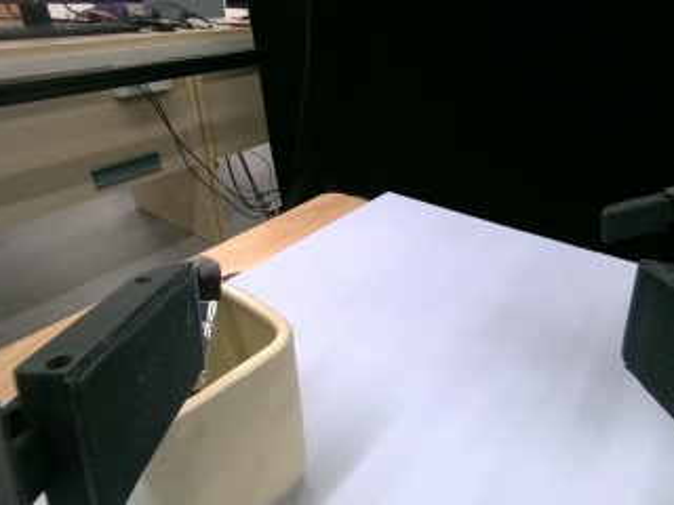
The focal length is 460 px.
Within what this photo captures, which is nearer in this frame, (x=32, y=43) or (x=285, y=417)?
(x=285, y=417)

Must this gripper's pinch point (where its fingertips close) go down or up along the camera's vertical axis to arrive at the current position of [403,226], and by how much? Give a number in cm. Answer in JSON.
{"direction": "up", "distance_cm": 3.8}

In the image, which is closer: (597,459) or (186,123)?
(597,459)

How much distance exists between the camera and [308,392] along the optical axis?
0.322 meters

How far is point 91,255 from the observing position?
67.42 inches

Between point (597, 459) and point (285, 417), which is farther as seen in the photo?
point (597, 459)

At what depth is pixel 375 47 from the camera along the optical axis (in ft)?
4.309

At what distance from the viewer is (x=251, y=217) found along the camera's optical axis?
184.2 centimetres

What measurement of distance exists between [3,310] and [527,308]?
62.78 inches

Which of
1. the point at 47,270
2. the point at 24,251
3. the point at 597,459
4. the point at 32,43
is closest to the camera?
the point at 597,459

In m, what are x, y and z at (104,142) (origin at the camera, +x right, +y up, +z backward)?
(-0.653, 0.311, -1.319)

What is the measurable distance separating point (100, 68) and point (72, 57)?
0.139 metres

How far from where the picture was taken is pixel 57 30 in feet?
4.333

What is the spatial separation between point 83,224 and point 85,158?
2.402 ft

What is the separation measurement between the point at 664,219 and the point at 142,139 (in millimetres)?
1403

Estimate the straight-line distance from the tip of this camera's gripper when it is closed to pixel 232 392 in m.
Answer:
0.110

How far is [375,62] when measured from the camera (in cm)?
132.7

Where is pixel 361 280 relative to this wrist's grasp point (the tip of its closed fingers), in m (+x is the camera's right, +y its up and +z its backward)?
(0.008, -0.020, -0.327)

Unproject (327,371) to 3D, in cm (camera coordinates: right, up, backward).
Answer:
(-0.7, -8.8, -33.8)

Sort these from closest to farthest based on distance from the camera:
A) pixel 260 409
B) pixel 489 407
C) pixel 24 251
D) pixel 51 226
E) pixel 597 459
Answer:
pixel 260 409 → pixel 597 459 → pixel 489 407 → pixel 24 251 → pixel 51 226

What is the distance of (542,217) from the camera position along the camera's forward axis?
112.6 cm

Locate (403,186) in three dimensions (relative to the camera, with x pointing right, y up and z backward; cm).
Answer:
(21.6, 21.4, -147.0)

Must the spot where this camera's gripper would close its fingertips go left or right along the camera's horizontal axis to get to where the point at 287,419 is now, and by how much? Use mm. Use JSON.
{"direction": "left", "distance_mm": 40}

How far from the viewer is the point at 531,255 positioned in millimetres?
468

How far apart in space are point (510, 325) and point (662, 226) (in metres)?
0.137

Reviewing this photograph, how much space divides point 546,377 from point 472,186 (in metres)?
1.000

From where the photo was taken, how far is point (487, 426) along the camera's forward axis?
0.291 m
